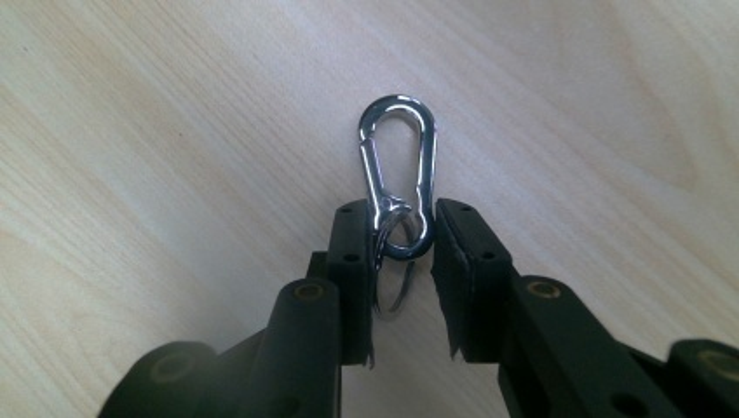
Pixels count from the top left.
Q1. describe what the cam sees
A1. Two black gripper fingers are positioned on either side of a shiny metal carabiner with a ring on it, over a light wood-grain surface.

Q2. Guess how far pixel (211, 333) is from the lens.
A2. approximately 12.1 centimeters

Q3. Work out how far the shiny metal carabiner at (396, 166) is from pixel (220, 326).
A3. approximately 7.6 centimeters

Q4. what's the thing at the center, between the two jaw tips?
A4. A silver carabiner clip with a ring

Q5. How far away from the viewer does pixel (373, 20) sit?
A5. approximately 11.7 centimeters

Q6. Tell me how far into the scene the shiny metal carabiner at (396, 166) sits, measured from the camera.
A6. approximately 11.1 centimeters

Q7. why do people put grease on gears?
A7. Grease cuts friction and wear between the teeth so the gears run smoothly and last longer.

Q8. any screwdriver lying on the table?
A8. No, there's no screwdriver in view.

